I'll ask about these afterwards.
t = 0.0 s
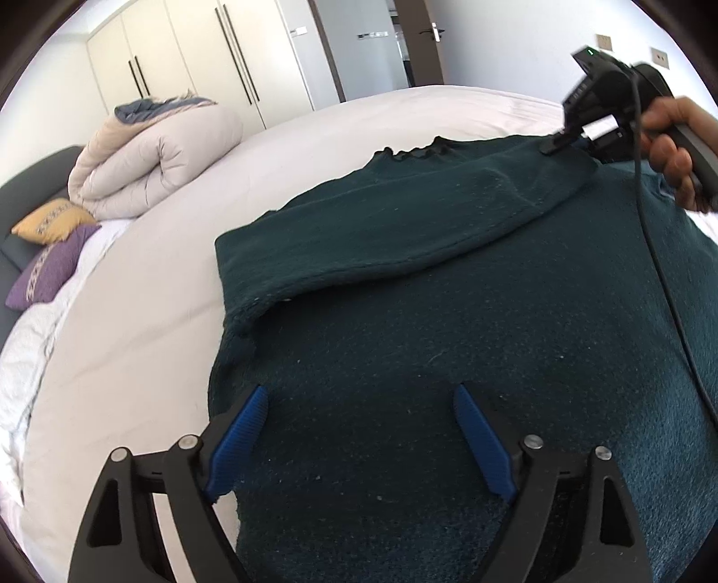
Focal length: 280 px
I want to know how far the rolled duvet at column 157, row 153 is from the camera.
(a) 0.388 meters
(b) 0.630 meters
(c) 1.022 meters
(b)
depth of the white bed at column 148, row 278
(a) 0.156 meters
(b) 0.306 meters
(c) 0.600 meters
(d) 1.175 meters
(b)
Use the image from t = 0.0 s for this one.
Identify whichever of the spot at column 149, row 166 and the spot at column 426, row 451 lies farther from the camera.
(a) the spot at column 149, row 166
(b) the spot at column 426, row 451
(a)
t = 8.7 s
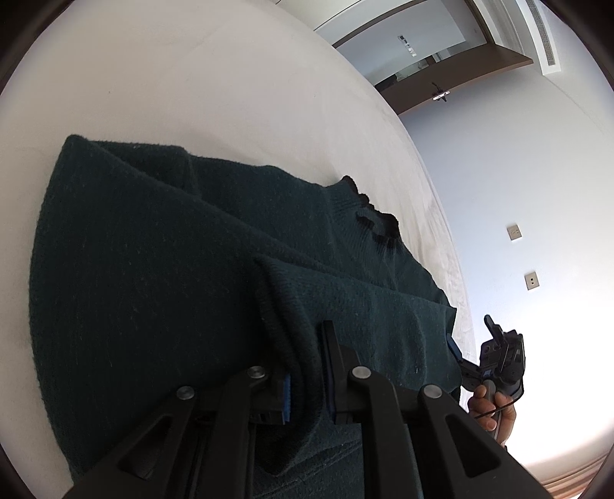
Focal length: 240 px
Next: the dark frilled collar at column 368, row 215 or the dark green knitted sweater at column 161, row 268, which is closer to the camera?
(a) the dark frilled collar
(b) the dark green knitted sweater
(b)
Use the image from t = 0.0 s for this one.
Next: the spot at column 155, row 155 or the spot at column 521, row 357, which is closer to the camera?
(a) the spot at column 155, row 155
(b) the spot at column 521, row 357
(b)
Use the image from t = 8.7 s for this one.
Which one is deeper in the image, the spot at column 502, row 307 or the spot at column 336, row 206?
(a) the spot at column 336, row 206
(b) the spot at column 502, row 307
(b)
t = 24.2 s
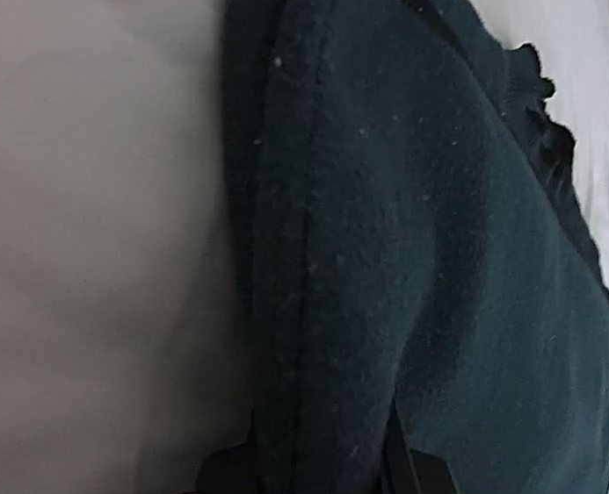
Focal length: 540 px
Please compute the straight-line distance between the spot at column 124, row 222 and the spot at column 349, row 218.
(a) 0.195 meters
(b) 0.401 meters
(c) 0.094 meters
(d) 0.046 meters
(d)
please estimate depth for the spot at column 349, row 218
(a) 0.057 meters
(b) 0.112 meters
(b)
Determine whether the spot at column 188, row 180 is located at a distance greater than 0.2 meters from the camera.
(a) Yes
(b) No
(b)
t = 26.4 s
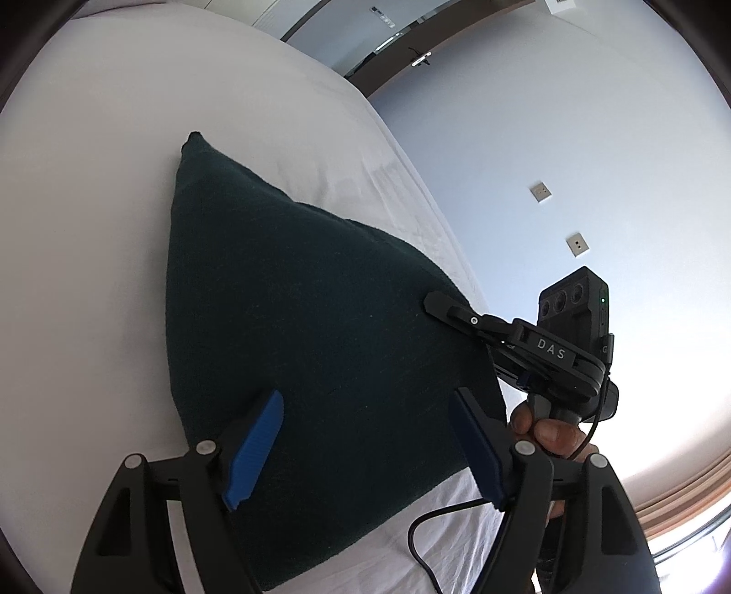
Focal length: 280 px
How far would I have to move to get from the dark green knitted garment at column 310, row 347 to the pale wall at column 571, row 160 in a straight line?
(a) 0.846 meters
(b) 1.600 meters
(b)
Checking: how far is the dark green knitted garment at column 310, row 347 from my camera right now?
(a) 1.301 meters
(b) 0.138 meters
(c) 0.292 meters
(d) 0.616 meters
(b)
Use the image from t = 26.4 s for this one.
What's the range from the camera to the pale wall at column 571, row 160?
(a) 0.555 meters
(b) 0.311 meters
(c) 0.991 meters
(c)
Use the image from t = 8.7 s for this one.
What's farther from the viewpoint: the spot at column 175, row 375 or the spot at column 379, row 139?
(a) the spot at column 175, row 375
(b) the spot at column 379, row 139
(b)
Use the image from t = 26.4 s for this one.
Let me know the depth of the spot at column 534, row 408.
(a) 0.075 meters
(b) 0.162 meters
(b)
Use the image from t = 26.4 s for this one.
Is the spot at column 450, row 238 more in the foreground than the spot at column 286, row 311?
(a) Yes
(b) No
(b)
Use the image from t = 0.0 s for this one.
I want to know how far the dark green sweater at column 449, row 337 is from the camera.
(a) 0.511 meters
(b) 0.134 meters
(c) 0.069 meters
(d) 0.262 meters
(b)
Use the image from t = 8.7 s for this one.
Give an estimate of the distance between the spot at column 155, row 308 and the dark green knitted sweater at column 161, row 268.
0.014 meters
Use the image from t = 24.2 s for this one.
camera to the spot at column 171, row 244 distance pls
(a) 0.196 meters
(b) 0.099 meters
(b)
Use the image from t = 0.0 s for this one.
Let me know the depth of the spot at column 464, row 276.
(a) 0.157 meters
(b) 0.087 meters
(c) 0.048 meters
(a)
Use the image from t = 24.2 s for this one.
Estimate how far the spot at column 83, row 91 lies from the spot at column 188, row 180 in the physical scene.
0.027 meters
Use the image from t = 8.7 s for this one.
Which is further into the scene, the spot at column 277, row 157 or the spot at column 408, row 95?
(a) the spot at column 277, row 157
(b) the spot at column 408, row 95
(b)
